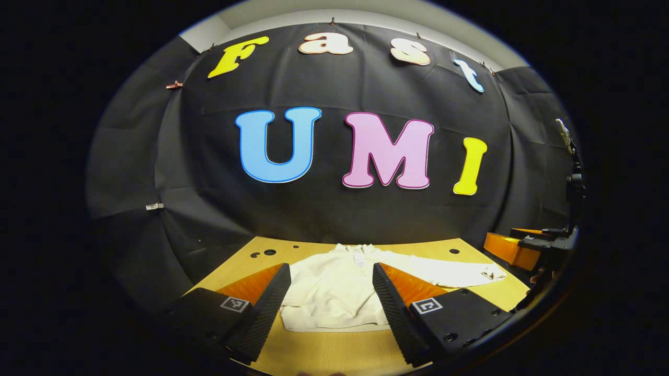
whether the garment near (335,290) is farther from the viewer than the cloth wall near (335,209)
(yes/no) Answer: no
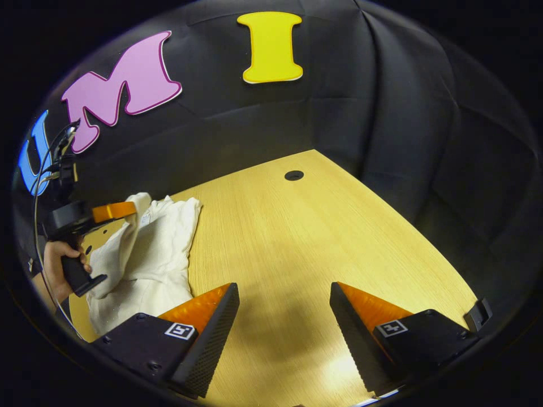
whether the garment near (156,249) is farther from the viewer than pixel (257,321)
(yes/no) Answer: yes
